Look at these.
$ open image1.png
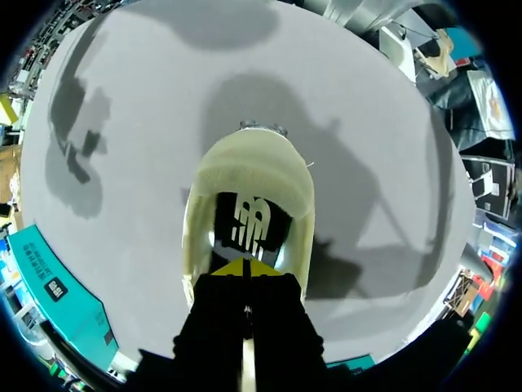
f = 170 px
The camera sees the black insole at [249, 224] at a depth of 133 mm.
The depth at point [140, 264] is 183 mm.
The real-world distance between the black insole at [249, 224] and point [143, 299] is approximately 232 mm.
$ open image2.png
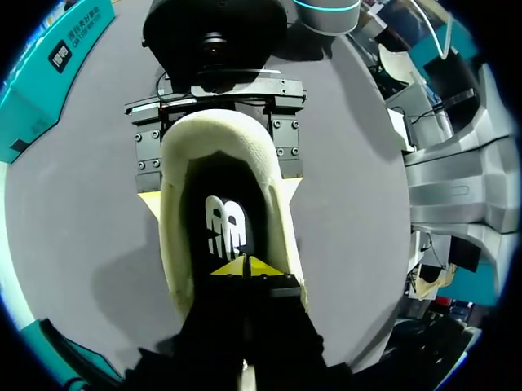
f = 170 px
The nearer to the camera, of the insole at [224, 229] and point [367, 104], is the insole at [224, 229].
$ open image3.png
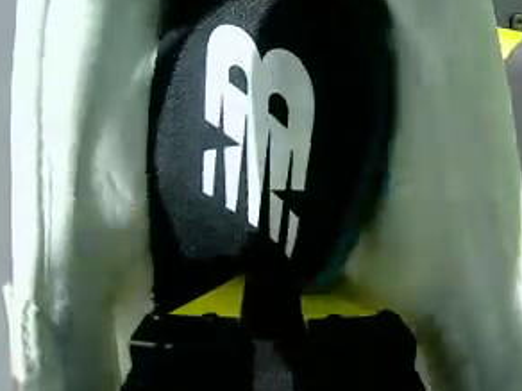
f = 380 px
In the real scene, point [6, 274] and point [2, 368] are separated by 89 mm, point to point.
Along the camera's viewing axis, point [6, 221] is 168 mm out.
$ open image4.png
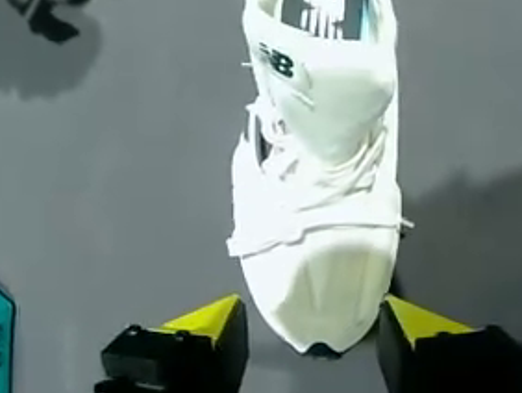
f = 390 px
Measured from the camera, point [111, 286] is 303 mm away.
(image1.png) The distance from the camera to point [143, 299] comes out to 194 mm.
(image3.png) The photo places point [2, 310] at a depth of 183 mm.
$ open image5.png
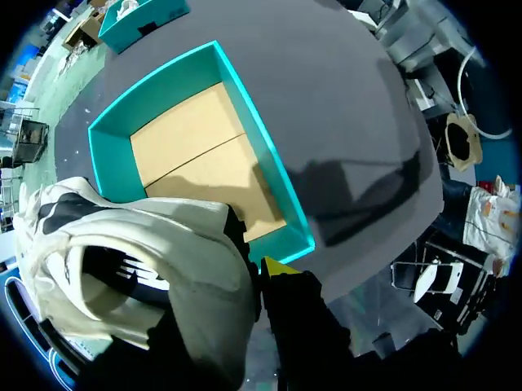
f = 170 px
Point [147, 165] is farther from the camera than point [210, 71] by 68 mm.
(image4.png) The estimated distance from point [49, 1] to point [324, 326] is 405 mm.
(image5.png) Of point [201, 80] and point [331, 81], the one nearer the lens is point [201, 80].
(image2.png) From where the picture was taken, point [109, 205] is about 138 mm away.
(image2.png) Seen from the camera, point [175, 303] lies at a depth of 74 mm.
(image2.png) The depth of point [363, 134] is 218 mm.
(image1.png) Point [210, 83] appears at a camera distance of 152 mm.
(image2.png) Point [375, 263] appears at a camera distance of 207 mm.
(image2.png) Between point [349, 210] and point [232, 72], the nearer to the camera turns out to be point [232, 72].
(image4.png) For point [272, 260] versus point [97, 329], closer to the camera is point [272, 260].
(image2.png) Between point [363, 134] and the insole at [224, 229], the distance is 244 mm.
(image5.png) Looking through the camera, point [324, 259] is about 376 mm away.
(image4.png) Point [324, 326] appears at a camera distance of 214 mm.
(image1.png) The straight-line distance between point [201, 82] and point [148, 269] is 240 mm.
